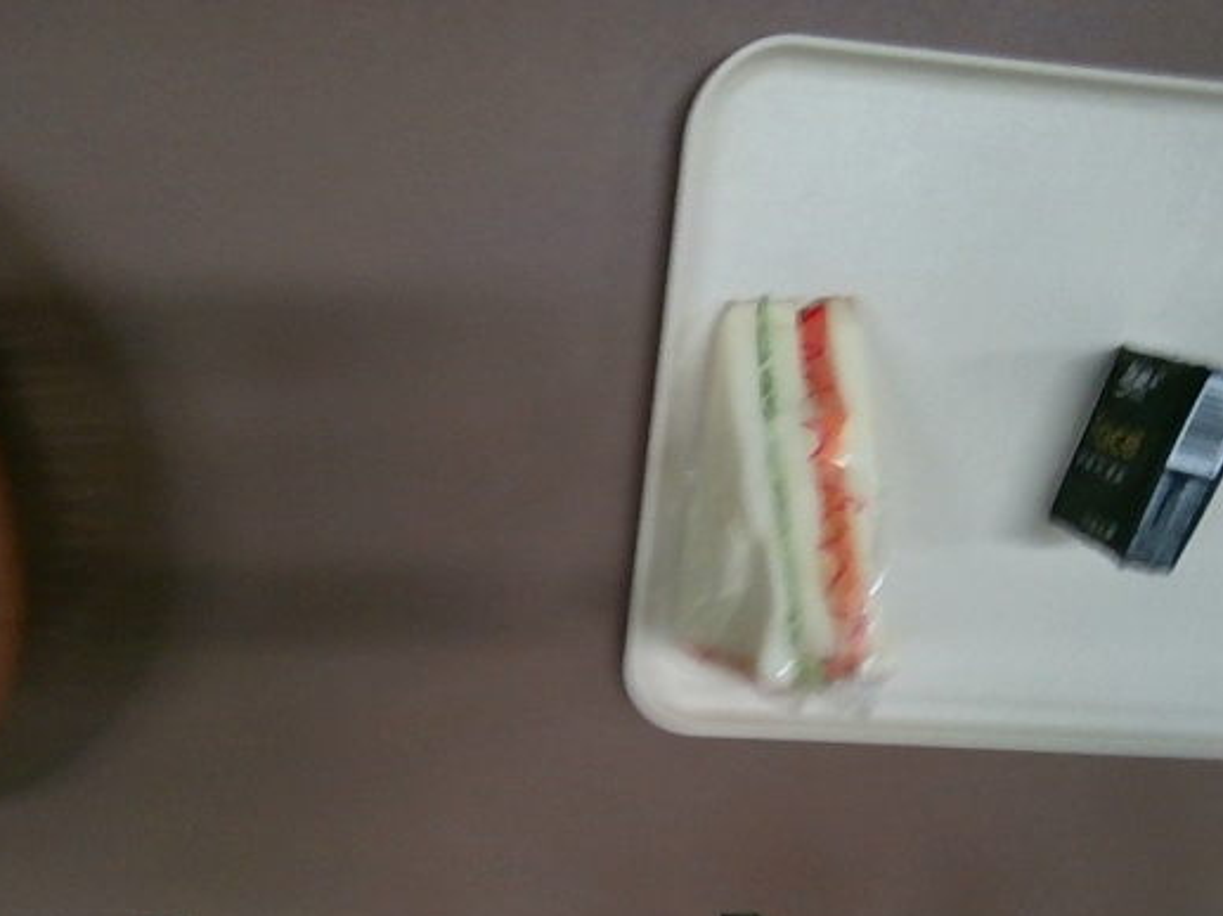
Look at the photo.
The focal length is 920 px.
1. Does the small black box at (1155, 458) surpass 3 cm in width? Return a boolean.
true
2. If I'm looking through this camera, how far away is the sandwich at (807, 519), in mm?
312 mm
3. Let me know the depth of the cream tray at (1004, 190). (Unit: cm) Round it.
33 cm
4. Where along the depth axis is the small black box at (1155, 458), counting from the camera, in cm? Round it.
32 cm
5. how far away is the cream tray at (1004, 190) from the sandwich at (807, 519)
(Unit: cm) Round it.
15 cm
